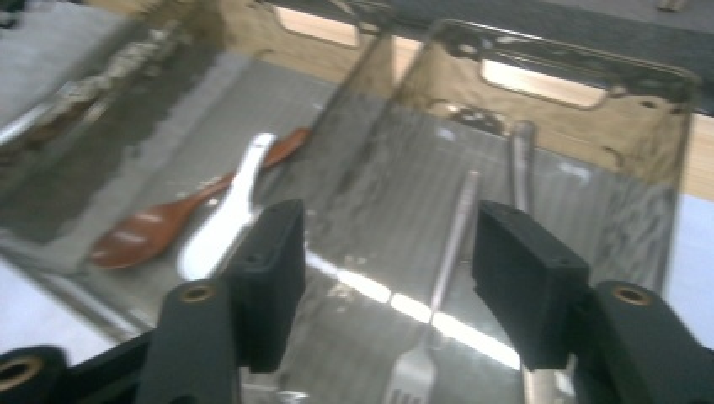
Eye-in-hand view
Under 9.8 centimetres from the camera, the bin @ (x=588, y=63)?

no

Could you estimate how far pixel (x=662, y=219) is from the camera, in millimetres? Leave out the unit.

175

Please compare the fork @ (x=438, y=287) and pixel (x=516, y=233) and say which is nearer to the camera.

pixel (x=516, y=233)

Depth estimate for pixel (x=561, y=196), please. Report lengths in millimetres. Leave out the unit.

259

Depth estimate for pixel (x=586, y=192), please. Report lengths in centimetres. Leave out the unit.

26

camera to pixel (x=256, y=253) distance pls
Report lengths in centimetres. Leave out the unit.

7

